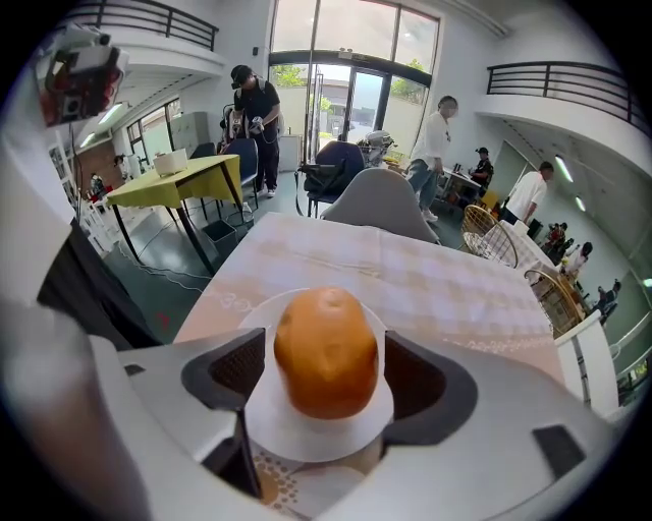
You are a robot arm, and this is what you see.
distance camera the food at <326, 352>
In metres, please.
approx. 0.064 meters

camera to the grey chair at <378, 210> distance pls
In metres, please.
approx. 0.673 meters

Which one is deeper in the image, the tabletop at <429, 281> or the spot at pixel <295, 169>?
the spot at pixel <295, 169>

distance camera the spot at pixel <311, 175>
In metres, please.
approx. 1.187 meters

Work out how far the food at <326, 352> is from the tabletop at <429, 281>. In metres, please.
approx. 0.211 meters

